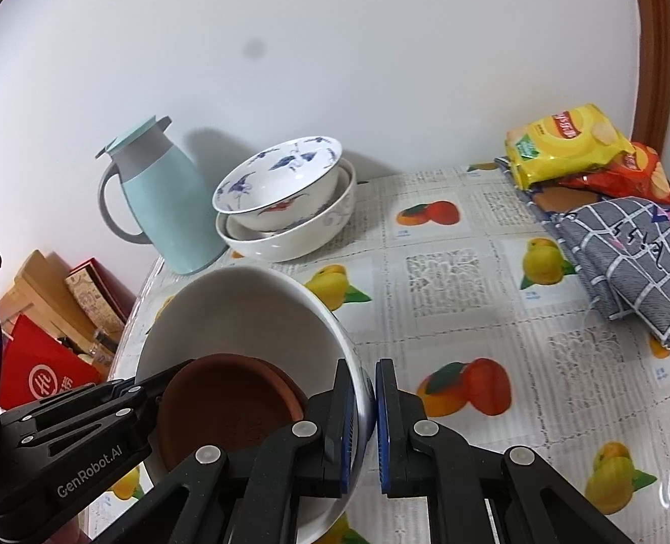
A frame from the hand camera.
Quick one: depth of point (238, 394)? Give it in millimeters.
About 121 mm.
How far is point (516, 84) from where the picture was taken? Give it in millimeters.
About 359 mm.
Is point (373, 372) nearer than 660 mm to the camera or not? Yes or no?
Yes.
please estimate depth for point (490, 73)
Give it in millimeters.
About 356 mm.
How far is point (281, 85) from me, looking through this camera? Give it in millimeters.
About 395 mm.
